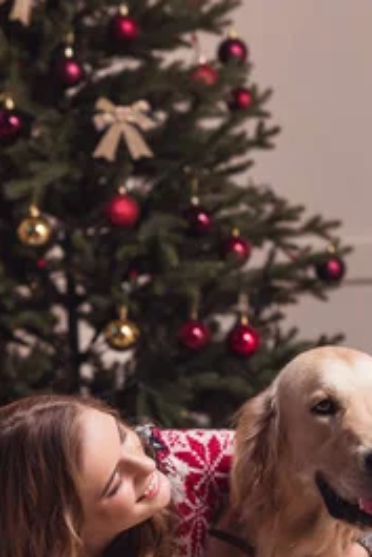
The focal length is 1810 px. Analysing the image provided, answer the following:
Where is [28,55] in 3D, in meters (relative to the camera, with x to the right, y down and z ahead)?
(-0.31, -0.44, 3.67)

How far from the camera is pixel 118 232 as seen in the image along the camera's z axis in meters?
3.64

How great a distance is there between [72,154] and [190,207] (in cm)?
26

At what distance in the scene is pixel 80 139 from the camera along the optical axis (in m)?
3.66

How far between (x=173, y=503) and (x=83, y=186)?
4.44ft

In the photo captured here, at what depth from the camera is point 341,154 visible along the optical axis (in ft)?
16.0

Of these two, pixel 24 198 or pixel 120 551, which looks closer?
pixel 120 551

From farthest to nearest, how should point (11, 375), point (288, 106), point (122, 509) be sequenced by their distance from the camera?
point (288, 106) > point (11, 375) > point (122, 509)

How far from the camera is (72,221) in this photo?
3634 mm

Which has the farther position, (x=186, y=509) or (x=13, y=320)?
(x=13, y=320)

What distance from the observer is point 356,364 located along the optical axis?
7.75 ft

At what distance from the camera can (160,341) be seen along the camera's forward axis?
365 centimetres

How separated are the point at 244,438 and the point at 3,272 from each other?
125 cm

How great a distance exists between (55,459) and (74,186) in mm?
1517

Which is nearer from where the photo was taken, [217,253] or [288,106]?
[217,253]

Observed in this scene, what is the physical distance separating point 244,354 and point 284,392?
1.22m

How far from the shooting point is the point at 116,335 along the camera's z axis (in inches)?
139

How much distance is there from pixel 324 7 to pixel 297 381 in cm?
273

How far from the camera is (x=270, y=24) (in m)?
5.02

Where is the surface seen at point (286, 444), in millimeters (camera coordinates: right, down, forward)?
(132, 218, 2370)

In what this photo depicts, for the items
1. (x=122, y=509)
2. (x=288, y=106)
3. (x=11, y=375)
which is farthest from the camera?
(x=288, y=106)

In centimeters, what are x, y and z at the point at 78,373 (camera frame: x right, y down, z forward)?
(-22, 19, 369)

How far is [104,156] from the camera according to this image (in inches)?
140
